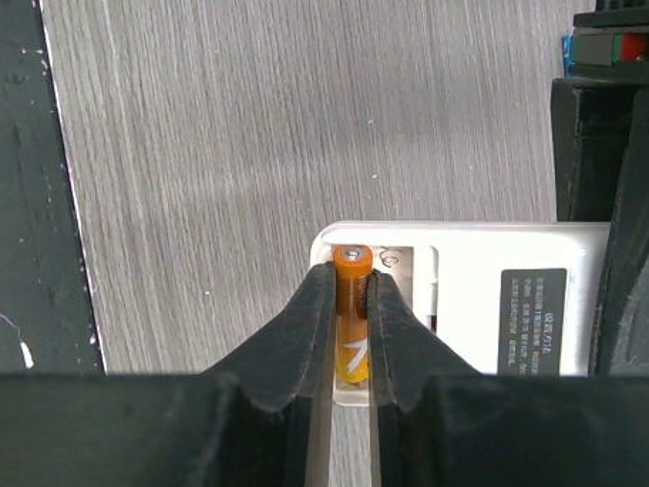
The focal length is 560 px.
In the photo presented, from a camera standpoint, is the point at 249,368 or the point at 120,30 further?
the point at 120,30

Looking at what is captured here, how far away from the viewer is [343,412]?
362mm

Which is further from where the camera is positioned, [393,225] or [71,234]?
[71,234]

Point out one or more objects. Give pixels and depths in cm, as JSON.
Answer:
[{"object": "remote control", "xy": [501, 282], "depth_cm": 14.4}, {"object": "orange battery", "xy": [353, 289], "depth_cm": 13.5}]

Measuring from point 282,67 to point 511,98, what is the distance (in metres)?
0.177

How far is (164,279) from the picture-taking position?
12.04 inches

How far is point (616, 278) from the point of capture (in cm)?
13.2

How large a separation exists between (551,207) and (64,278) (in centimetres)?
33.6

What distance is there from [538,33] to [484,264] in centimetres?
32.4

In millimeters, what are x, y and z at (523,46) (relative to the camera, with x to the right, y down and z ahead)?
(146, -145, 392)

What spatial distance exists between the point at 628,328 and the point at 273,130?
23.2 centimetres

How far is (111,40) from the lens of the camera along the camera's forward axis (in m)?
0.282

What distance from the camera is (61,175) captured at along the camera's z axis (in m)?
0.280

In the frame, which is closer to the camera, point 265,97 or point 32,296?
point 32,296

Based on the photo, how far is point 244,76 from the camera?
31.1cm

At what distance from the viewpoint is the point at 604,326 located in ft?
0.450

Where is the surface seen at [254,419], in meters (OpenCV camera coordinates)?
(-0.006, 0.014, 0.046)

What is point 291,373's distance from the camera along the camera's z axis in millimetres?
79
